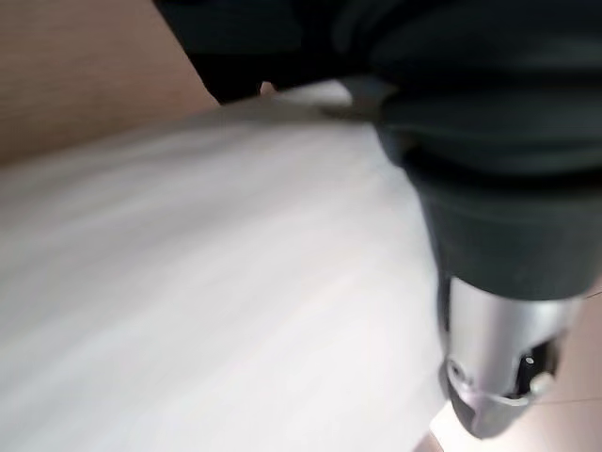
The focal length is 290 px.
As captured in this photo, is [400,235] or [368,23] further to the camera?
[400,235]

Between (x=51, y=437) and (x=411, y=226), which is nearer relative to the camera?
(x=51, y=437)

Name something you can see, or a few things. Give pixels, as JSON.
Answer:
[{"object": "pillow", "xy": [187, 311]}]

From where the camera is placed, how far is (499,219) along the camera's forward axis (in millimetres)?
74

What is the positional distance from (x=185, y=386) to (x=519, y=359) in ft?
0.368

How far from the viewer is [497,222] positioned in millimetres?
75

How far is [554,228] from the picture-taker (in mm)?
71

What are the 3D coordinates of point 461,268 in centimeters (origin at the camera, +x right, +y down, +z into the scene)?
(4.7, 0.8, 9.1)

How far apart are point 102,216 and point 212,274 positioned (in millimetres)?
39

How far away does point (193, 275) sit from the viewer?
0.344ft

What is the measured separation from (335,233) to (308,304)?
0.103ft

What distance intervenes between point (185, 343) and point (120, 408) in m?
0.024

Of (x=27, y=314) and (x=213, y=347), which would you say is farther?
(x=213, y=347)

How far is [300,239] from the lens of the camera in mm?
100

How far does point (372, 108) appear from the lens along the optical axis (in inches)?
4.36

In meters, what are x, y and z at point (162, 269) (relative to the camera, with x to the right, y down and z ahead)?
(-0.050, 0.009, 0.100)

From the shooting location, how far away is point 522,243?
0.249ft

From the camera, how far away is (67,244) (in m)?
0.077
